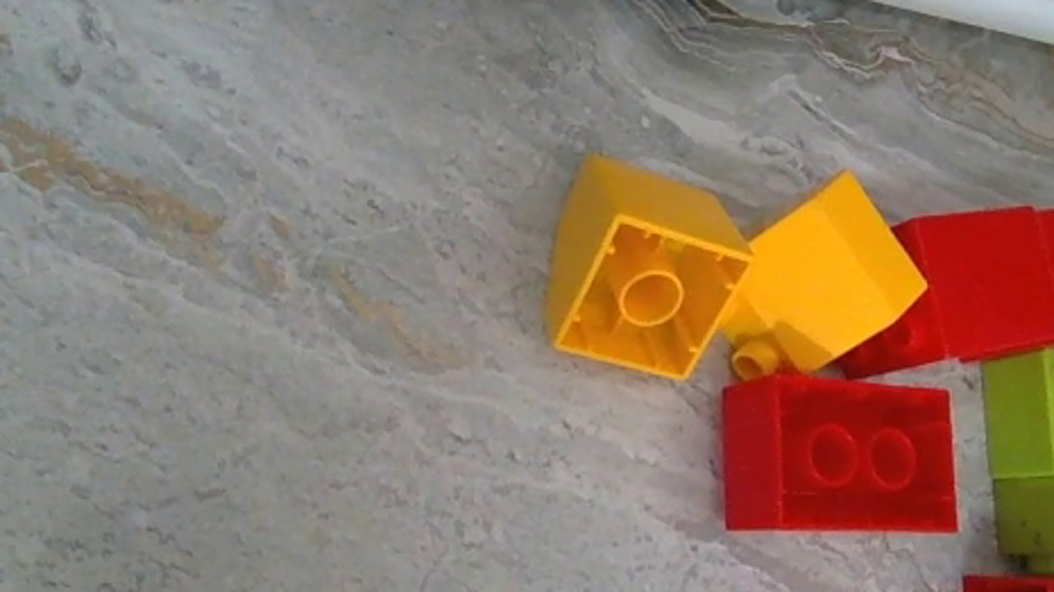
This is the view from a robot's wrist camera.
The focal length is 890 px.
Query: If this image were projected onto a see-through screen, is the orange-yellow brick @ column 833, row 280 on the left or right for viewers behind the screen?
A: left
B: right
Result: A
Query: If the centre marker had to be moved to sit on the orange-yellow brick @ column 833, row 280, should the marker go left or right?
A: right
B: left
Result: A
